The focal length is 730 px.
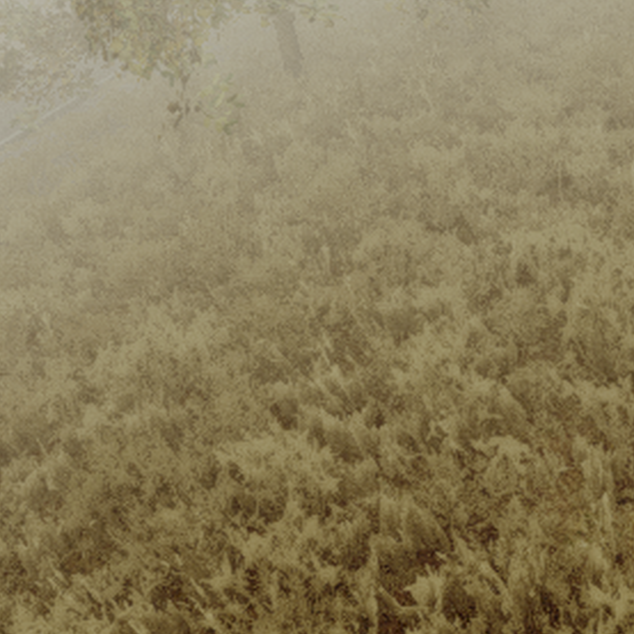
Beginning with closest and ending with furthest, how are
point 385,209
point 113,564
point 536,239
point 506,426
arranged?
point 113,564 → point 506,426 → point 536,239 → point 385,209

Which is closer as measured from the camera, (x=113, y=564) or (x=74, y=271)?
(x=113, y=564)

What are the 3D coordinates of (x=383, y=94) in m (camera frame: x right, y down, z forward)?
(0.92, -3.11, 9.83)

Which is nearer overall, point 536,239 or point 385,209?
point 536,239

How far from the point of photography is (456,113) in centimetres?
899

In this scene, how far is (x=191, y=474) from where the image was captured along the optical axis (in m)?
4.64

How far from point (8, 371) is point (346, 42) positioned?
7767 mm

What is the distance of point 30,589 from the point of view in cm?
504

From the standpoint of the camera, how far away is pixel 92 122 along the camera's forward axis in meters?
13.4

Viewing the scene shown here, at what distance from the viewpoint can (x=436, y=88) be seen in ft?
28.9

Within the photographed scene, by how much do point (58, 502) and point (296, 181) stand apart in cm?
417

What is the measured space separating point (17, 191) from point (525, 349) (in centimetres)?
922

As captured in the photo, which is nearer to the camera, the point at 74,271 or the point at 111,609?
the point at 111,609

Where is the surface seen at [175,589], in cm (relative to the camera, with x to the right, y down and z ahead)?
(-87, 158, 471)

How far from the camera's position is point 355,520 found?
14.4 ft

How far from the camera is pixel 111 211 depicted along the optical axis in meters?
8.75

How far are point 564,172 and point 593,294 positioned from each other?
2.93 m

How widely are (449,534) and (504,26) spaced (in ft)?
28.1

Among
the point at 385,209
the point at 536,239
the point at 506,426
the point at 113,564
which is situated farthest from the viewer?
the point at 385,209

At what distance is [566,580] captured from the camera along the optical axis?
4019 millimetres

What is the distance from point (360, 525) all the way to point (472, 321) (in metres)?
1.66

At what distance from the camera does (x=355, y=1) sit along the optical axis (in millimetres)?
15511

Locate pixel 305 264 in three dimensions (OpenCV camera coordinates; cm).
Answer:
(-11, -51, 657)
